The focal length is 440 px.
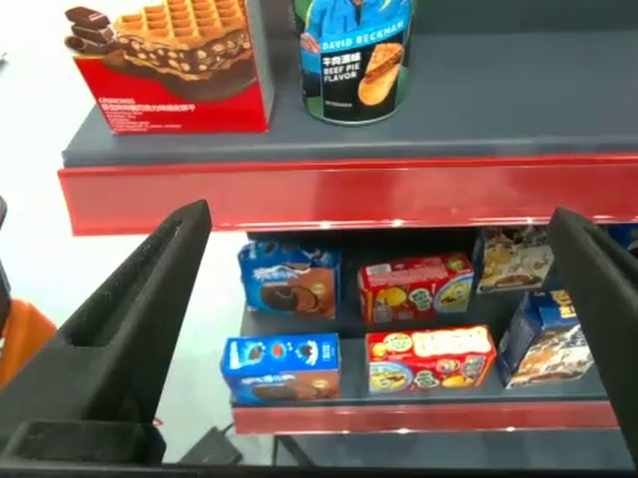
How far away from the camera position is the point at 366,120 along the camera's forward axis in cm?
26.0

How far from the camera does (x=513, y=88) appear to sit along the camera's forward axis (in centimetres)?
27.8

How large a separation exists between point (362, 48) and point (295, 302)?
415mm

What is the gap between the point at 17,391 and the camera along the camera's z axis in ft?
0.24

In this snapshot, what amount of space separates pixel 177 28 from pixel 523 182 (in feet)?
0.66

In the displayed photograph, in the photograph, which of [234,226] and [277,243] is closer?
[234,226]

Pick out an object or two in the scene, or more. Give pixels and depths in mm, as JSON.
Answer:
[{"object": "green can", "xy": [355, 60], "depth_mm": 235}]

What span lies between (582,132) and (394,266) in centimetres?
34.0

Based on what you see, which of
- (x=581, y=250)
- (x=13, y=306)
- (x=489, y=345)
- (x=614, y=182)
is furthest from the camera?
(x=489, y=345)

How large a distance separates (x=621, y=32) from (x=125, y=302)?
15.47 inches

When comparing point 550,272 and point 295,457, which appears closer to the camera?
point 550,272

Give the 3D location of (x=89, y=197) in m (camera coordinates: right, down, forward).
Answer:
(-0.132, -0.024, 0.259)

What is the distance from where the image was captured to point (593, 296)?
10.2 cm

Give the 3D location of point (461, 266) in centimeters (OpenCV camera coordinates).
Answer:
(18.5, 3.6, 55.4)

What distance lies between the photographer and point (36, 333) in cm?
35.6

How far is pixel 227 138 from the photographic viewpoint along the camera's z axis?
261mm

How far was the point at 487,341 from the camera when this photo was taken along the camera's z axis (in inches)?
19.32

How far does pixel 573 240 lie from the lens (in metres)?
0.11
